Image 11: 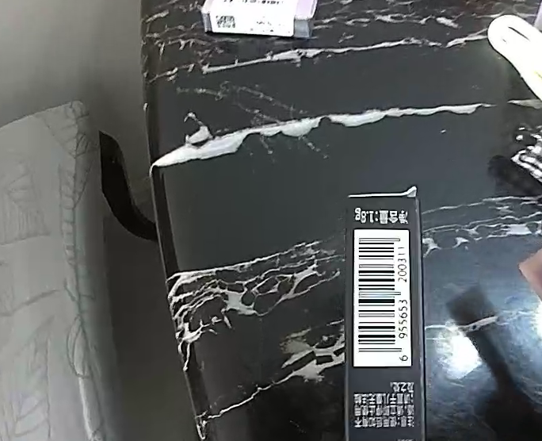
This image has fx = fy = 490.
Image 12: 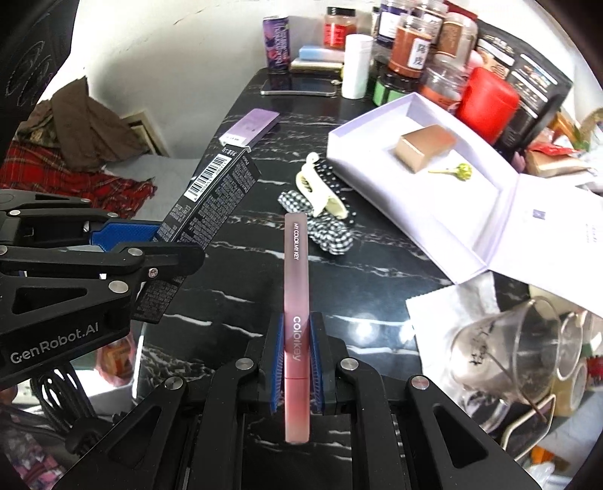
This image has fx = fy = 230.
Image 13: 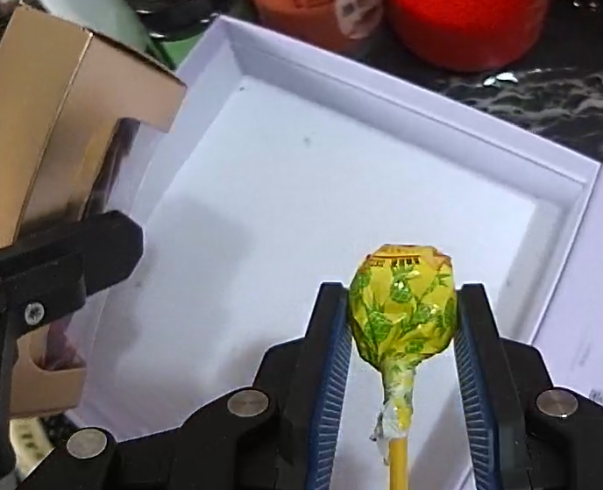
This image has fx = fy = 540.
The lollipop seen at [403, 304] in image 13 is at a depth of 10.7 centimeters.
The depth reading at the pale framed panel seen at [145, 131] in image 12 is 62.1 centimeters.
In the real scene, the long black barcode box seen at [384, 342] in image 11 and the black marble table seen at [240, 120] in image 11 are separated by 12.4 centimeters, point to point.
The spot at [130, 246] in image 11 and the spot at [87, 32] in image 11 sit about 48.2 centimeters from each other.
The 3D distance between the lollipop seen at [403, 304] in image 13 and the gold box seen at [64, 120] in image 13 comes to 8.3 centimeters.
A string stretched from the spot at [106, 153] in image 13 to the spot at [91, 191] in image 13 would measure 1.0 centimeters.
